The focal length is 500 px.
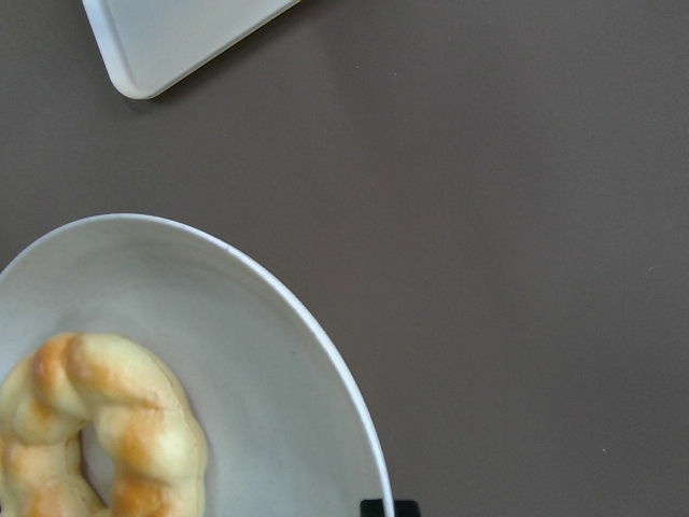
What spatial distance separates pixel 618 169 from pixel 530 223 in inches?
2.27

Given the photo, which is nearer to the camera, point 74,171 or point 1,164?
point 74,171

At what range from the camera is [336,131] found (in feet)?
1.160

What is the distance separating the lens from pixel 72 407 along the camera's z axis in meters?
0.198

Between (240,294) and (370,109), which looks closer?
(240,294)

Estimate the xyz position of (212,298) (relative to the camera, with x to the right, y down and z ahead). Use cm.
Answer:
(-5.0, 1.6, 18.6)

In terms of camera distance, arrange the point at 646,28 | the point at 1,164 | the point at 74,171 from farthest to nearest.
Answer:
the point at 1,164 → the point at 74,171 → the point at 646,28

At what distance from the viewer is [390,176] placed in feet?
1.117

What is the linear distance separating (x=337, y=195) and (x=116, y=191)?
200mm

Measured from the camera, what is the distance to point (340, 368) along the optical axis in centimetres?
17.3

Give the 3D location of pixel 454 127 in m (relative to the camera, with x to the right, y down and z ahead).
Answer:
(0.071, -0.084, 0.324)

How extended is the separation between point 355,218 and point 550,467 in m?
0.204

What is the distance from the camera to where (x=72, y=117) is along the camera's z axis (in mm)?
437

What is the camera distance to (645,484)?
29.3 cm

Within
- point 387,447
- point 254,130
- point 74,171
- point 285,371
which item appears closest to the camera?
point 285,371

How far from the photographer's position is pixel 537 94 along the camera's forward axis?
0.306 meters

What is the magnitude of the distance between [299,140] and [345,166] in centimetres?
4.1

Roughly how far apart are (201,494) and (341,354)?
0.575 ft

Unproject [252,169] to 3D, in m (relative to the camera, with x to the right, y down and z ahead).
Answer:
(-0.071, -0.066, 0.378)

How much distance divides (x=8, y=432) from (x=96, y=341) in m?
0.063

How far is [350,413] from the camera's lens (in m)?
0.171

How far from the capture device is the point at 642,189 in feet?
0.946

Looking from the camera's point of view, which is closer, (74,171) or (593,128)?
(593,128)
